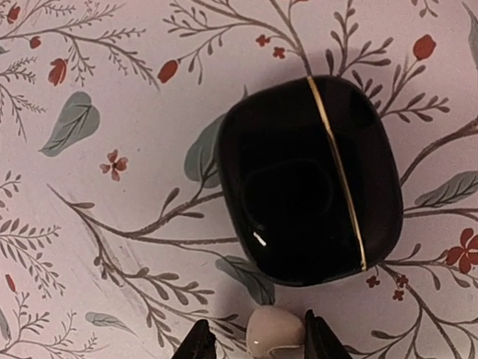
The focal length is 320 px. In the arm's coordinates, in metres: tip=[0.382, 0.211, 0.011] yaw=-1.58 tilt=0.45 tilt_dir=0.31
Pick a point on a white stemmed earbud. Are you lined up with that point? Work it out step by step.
White stemmed earbud: at (275, 329)
Spot straight below the gripper: (259, 332)
Gap right in the image ≈ 0.005 m
Gap up in the image ≈ 0.002 m
Image right, in the arm's axes = (cos(yaw), sin(yaw)) = (cos(-1.58), sin(-1.58)) = (-0.009, -1.000)
Image up, in the arm's axes = (-sin(yaw), cos(yaw)) = (1.000, -0.009)
Move = gap right × image right + gap up × image up = 0.005 × (-0.009, -1.000) + 0.002 × (1.000, -0.009) = (0.002, -0.005) m
Goal = tip + move = (0.382, 0.211) + (0.002, -0.005) = (0.384, 0.206) m
Distance to move = √(0.002² + (-0.005)²) = 0.005 m
Lined up (within 0.02 m)? 0.005 < 0.02, so yes
